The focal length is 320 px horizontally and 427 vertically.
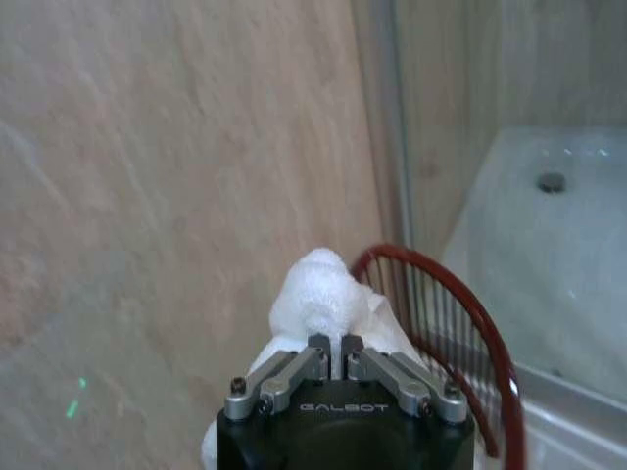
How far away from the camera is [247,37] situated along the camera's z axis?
29.4 cm

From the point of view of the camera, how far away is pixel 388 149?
0.48 m

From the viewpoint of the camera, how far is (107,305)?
23.8 centimetres

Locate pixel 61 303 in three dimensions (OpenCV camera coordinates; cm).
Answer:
(-17.6, 3.3, 21.6)

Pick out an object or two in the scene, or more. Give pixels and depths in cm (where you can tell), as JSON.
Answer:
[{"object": "dark drain", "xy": [552, 182], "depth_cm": 103.8}, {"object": "bunched white towel", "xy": [323, 293], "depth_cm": 18.4}, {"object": "hamper", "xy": [459, 303]}, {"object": "pale shower tray", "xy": [549, 256]}, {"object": "metal shower frame post", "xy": [392, 127], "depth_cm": 46.3}]

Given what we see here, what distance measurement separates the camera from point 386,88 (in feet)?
1.45

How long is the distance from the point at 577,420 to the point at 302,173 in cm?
52.0

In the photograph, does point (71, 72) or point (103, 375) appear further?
point (103, 375)

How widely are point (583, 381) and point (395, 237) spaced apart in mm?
336

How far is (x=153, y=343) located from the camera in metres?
0.27

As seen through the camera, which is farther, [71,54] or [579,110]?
[579,110]

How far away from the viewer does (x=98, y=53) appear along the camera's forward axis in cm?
21.1

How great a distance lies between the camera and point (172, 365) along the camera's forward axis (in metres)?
0.29

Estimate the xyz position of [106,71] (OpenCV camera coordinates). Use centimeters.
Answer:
(-14.5, -8.6, 21.5)

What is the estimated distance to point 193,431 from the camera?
0.31 meters

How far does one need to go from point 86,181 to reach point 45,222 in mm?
30

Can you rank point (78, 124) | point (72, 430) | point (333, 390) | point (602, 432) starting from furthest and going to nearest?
point (602, 432)
point (72, 430)
point (78, 124)
point (333, 390)

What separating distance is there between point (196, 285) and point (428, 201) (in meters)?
0.36
